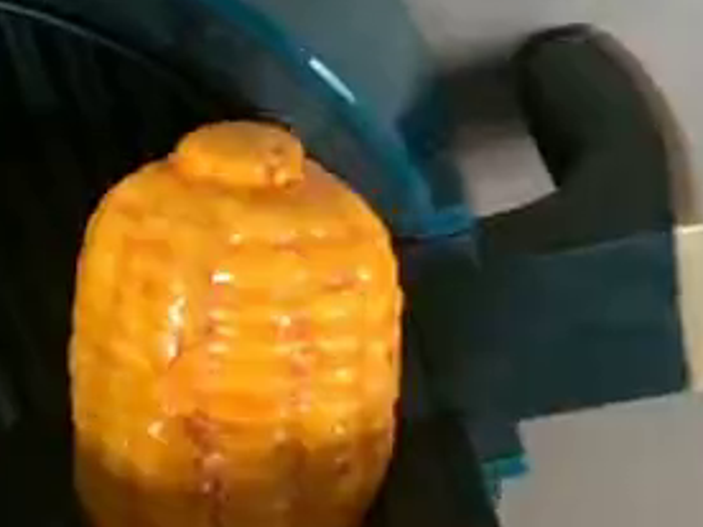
depth reading for the surface at [536, 459] (mm) = 349
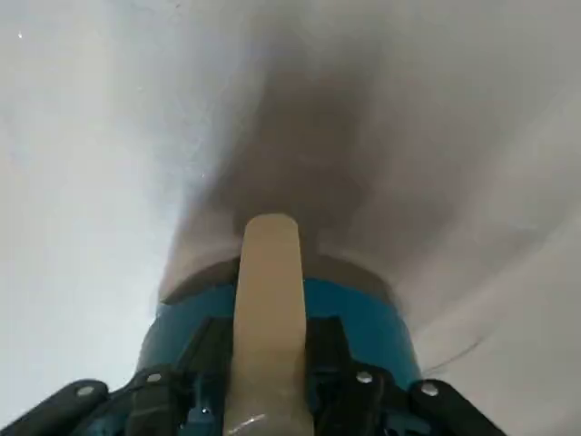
depth reading for the surface at [559, 123] (mm) = 196
